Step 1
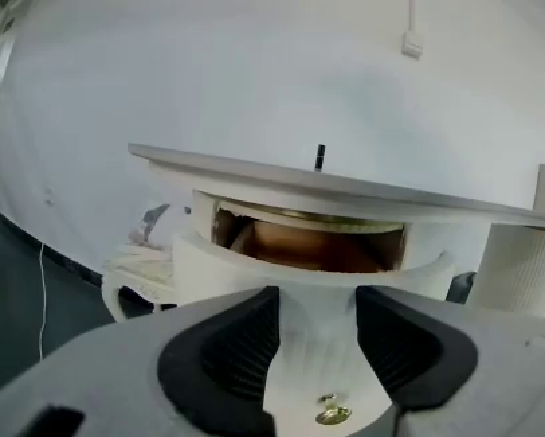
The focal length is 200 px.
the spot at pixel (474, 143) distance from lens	563 mm
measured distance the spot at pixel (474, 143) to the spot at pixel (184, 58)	1275 mm
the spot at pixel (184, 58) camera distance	645 mm
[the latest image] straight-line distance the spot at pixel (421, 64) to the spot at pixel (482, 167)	544 mm
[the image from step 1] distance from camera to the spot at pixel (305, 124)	650 mm
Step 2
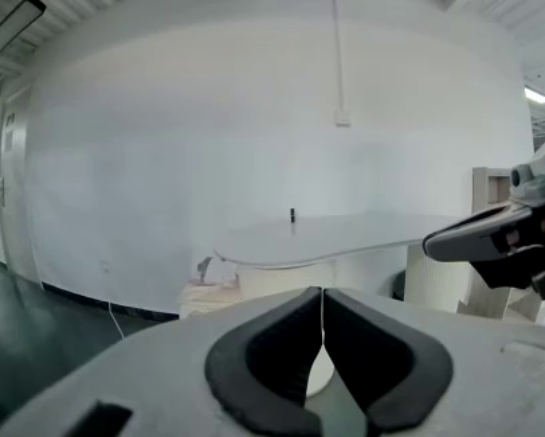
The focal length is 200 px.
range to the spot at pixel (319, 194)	1131 mm
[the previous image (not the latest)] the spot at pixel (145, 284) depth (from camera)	561 mm
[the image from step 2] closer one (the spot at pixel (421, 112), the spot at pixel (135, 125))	the spot at pixel (421, 112)
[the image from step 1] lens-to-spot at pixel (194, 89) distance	670 mm
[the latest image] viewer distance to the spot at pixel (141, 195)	1253 mm
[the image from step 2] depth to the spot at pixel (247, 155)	1137 mm
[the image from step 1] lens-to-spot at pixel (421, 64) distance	526 mm
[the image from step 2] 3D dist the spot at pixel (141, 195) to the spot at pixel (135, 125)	453 mm
